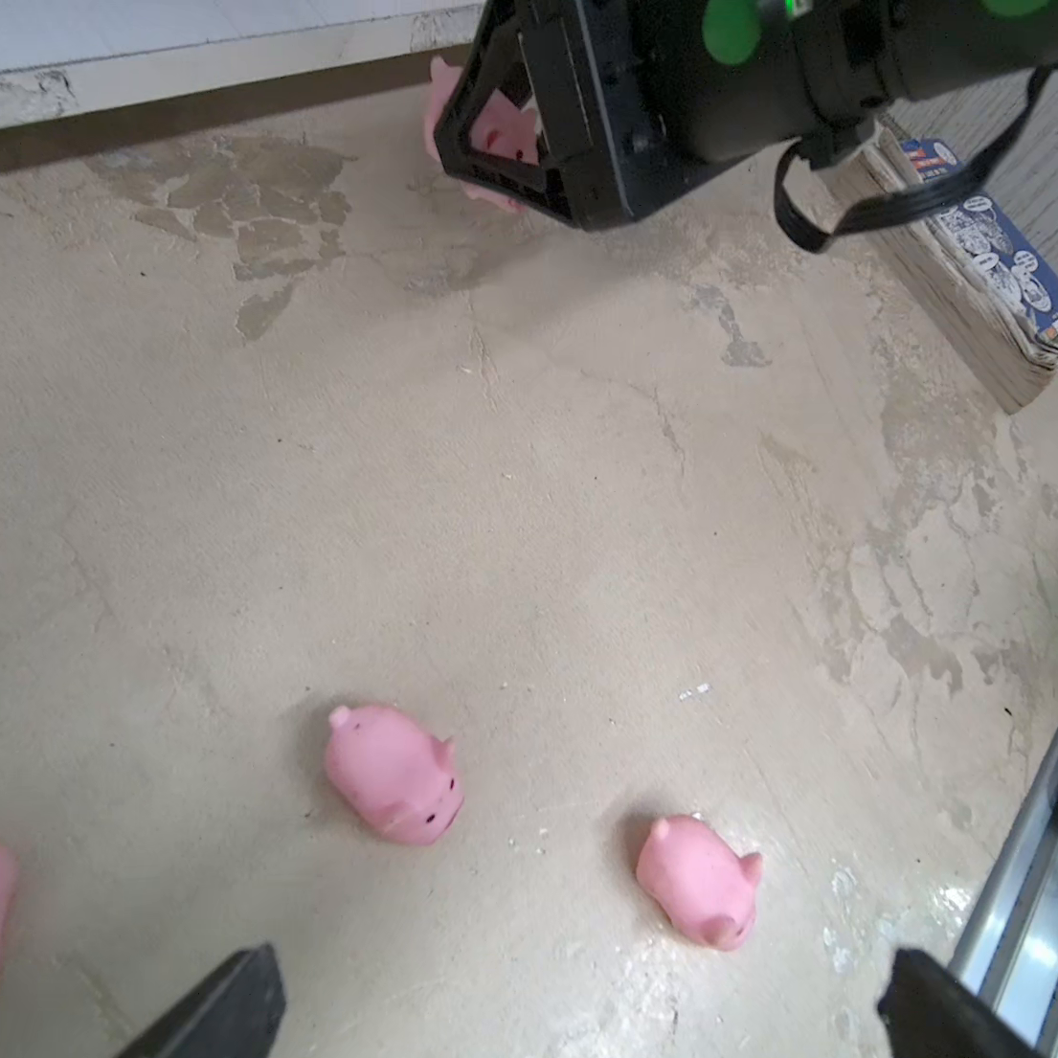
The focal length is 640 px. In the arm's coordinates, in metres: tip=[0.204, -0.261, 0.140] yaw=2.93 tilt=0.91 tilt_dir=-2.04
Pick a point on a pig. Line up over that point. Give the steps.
Pig: pixel (699, 880)
Going straight down, the gripper lands at: (449, 883)
Error right in the picture: about 0.080 m
Error up in the picture: about 0.000 m
Picture right, in the arm's axes = (cos(yaw), sin(yaw)) = (cos(2.93), sin(2.93)) = (-0.978, 0.210)
Picture up, in the arm's axes = (-sin(yaw), cos(yaw)) = (-0.210, -0.978)
Move = error right * picture right + error up * picture up = 0.080 * (-0.978, 0.210) + 0.000 * (-0.210, -0.978) = (-0.078, 0.017) m
Goal = tip + move = (0.204, -0.261) + (-0.078, 0.017) = (0.126, -0.244) m
Distance to move = sqrt((-0.078)^2 + 0.017^2) = 0.080 m
Already lined up (within 0.02 m)? 0.080 >= 0.02, so no
